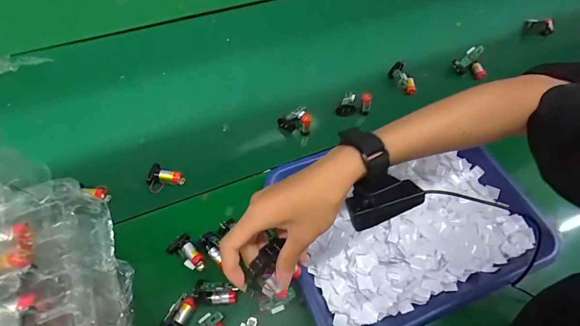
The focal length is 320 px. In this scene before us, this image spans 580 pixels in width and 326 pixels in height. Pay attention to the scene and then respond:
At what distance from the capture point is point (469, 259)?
1.363 feet

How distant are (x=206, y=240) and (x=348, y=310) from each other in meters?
0.196

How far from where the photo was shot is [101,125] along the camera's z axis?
0.674 m

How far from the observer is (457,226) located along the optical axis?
1.411ft

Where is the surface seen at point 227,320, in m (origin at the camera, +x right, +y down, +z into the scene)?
(-0.074, 0.186, 0.380)

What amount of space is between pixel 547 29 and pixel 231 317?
86.4 centimetres

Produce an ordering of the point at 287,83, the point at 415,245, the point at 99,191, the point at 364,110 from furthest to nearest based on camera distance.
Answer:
the point at 287,83 > the point at 364,110 > the point at 99,191 > the point at 415,245

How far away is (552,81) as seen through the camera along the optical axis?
0.335 metres

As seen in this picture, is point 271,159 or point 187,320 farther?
point 271,159

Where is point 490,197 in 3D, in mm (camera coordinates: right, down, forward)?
(295, 50, 475)

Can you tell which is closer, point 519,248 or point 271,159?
point 519,248

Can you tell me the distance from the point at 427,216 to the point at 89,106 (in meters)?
0.654

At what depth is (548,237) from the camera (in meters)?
0.413

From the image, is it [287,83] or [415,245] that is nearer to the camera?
[415,245]

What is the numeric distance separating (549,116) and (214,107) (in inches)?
36.37

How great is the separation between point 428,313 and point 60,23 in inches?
45.19

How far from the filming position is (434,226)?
432 mm

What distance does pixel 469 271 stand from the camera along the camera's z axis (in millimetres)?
412

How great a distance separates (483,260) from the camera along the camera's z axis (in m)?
0.415

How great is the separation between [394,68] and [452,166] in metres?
0.216

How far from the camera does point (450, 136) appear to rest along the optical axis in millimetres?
321

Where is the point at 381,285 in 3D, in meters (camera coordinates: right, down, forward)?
(0.113, 0.151, 0.396)

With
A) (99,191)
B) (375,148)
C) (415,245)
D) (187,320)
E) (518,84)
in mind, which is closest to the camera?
(375,148)
